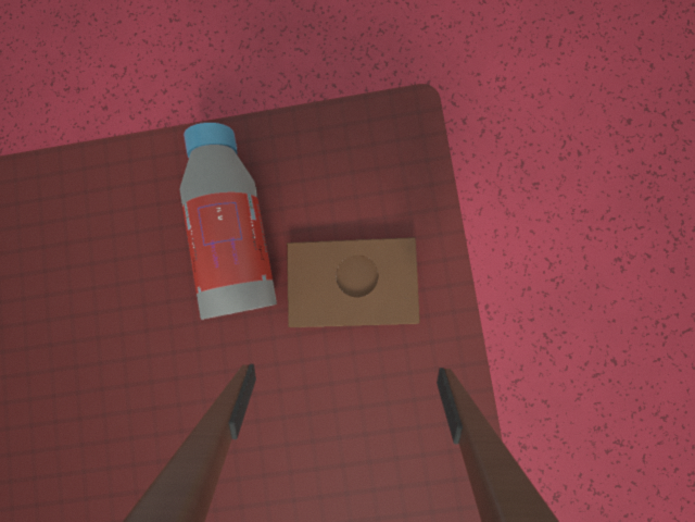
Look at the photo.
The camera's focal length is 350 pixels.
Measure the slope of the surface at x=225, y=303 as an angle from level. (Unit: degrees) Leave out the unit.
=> 2
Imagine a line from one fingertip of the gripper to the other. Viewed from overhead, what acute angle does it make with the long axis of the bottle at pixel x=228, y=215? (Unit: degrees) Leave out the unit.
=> 77
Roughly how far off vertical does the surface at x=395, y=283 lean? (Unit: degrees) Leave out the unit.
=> 90
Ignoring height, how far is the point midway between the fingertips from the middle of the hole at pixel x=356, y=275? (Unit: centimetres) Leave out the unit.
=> 4.8
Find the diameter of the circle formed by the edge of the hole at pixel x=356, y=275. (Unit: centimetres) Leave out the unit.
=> 2.7
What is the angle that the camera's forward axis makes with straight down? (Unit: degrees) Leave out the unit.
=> 6
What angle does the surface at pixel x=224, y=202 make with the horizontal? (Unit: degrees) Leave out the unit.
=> 24
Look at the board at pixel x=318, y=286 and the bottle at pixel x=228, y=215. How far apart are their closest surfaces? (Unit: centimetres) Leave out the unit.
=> 0.8
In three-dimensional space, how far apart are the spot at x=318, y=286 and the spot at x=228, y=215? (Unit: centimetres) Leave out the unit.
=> 6.9
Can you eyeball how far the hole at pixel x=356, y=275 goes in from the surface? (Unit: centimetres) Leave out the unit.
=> 0.4
